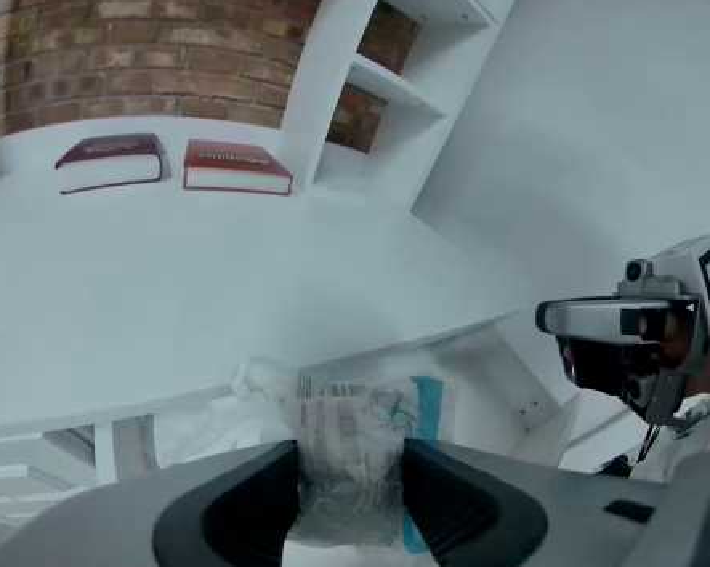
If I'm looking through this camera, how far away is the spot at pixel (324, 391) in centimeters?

9.4

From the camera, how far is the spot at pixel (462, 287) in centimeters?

36.5

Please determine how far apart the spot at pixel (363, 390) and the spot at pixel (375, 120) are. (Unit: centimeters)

84.2

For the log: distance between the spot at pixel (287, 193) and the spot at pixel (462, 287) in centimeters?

32.5

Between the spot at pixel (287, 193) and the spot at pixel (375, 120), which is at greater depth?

spot at pixel (375, 120)

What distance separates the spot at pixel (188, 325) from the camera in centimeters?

14.9

